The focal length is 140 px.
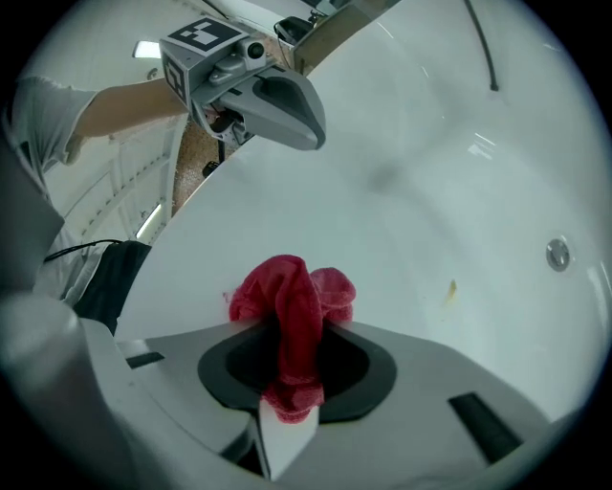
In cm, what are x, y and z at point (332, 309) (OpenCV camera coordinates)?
(2.0, 4.9, 9.9)

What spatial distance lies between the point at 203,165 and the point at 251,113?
3503mm

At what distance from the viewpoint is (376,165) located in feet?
1.518

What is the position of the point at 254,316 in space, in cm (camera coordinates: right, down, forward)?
(-3.6, 5.3, 9.4)

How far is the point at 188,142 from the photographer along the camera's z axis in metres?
2.161

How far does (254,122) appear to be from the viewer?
112 mm

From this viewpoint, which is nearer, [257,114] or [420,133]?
[257,114]

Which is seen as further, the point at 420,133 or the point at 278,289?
the point at 420,133

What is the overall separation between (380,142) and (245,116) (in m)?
0.528

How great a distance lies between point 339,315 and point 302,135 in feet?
0.517

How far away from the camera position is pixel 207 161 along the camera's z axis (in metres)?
2.436

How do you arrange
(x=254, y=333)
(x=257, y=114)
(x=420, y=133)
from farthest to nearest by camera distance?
(x=420, y=133) → (x=257, y=114) → (x=254, y=333)

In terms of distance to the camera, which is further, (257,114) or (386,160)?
(386,160)

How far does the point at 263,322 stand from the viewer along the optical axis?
0.279ft

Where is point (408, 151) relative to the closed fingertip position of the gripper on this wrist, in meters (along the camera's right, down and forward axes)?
(0.377, -0.378, 0.295)

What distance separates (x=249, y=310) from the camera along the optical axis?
0.320ft

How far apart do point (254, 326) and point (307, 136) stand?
0.158 meters

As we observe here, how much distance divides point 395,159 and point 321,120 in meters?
0.488

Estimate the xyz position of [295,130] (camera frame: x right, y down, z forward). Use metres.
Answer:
(-0.008, -0.102, 0.113)

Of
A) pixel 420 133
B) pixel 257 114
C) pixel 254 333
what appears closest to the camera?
pixel 254 333

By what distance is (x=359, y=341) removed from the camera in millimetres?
64

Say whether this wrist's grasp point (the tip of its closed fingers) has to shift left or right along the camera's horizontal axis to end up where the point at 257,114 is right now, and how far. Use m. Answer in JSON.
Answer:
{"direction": "left", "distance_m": 0.035}

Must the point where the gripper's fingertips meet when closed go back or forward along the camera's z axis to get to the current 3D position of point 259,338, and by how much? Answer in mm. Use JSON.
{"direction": "back", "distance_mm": 34}

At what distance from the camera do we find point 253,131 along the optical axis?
0.125 meters

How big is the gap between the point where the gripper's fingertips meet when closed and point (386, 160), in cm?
58.1

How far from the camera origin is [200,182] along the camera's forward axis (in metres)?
2.641
